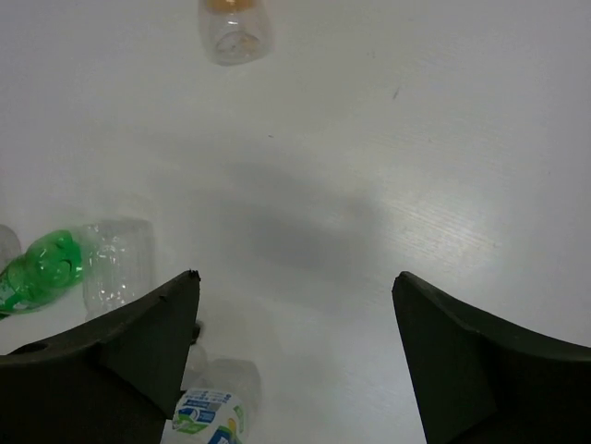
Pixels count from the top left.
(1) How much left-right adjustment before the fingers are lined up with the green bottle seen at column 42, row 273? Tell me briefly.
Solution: That's 10.5 in to the left.
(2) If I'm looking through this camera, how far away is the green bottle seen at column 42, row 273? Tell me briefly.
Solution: Roughly 14.7 in.
